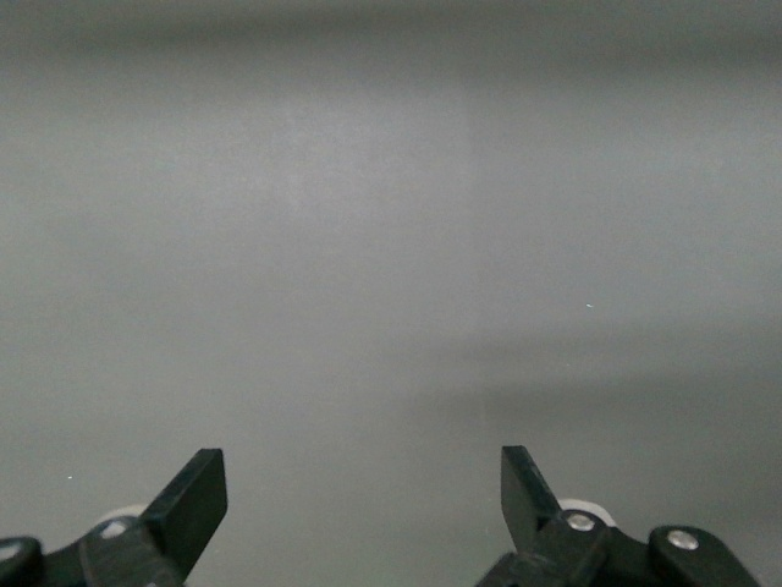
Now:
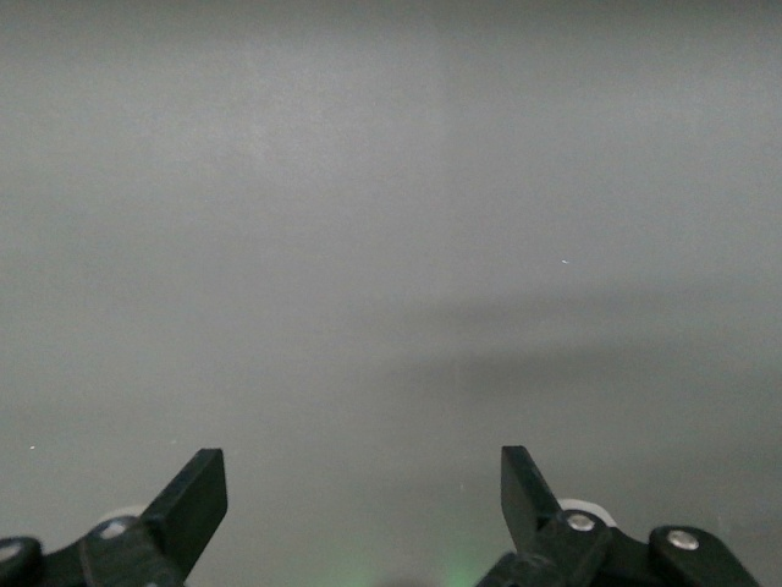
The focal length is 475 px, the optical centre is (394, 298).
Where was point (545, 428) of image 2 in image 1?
[571, 472]
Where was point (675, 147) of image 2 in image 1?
[697, 195]
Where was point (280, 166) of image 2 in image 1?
[314, 213]
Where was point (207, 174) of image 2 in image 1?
[245, 219]
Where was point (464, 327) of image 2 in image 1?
[489, 368]
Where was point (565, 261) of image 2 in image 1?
[589, 304]
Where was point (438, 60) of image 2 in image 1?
[464, 115]
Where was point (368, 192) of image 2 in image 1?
[397, 237]
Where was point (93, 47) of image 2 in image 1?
[149, 106]
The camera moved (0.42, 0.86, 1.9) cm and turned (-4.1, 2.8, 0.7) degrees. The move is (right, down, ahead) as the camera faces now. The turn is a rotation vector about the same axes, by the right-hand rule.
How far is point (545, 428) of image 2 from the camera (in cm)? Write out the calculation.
In image 1: (571, 472)
Lens distortion: small
With the camera's turn undone = (571, 472) rotated by (4.1, -2.8, -0.7) degrees = (543, 430)
Shift in x = 543 - 545 = -2 px, too small to triangulate
Depth ≈ 62.2 cm
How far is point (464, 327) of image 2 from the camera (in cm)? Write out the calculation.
In image 1: (489, 368)
Lens distortion: small
With the camera's turn undone = (489, 368) rotated by (4.1, -2.8, -0.7) degrees = (465, 332)
Shift in y = 332 - 327 = 5 px, too small to triangulate
Depth ≈ 59.0 cm
